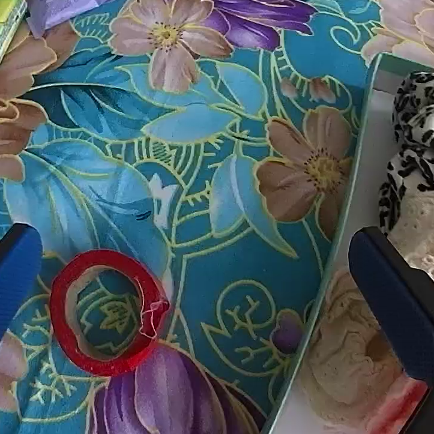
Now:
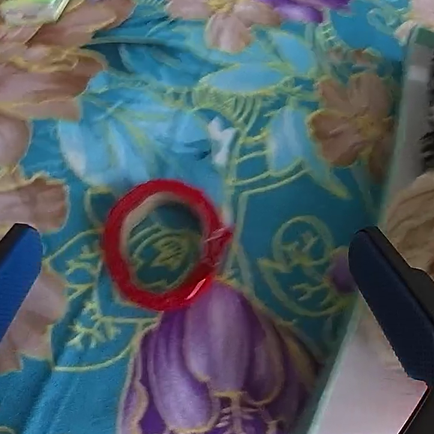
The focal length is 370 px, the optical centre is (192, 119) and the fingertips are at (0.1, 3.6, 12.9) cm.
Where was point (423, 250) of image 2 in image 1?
[363, 325]
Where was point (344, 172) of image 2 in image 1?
[292, 228]
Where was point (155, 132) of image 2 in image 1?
[96, 192]
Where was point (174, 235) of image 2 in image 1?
[119, 299]
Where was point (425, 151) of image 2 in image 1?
[382, 205]
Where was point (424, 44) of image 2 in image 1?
[389, 71]
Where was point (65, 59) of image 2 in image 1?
[7, 110]
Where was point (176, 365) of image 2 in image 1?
[128, 419]
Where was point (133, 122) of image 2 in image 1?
[74, 182]
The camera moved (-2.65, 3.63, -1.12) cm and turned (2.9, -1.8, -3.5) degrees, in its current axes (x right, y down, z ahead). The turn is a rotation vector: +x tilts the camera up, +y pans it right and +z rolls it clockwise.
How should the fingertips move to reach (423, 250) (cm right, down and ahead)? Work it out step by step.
In image 1: (363, 325)
Lens distortion: too large to triangulate
Estimated depth ~ 11.7 cm
Right of the camera ~ 9.0 cm
Down from the camera ~ 5.1 cm
From the fingertips = (right, down, depth) - fingertips = (9.0, 5.1, 11.7) - (0.1, 3.6, 12.9) = (8.9, 1.5, -1.2) cm
Between the fingers? no
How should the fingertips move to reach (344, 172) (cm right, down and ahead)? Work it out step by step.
In image 1: (292, 228)
Lens distortion: significant, but it mostly cancels in the depth
Without the rotation = (292, 228) rotated by (-2.9, 1.8, 3.5) degrees = (299, 256)
Parallax in y = 256 - 172 = 84 px
Pixels from centre = 256 - 119 = 137 px
Depth = (focal length * move down - pixels from centre * move ahead) / parallax = (370 * 3.63 - 137 * (-1.12)) / 84 = (1343.1 - (-153.44)) / 84 = 1496.54 / 84 = 17.8 cm
Right of the camera ~ 7.8 cm
Down from the camera ~ 2.7 cm
From the fingertips = (right, down, depth) - fingertips = (7.8, 2.7, 17.8) - (0.1, 3.6, 12.9) = (7.7, -0.9, 4.9) cm
Between the fingers? no
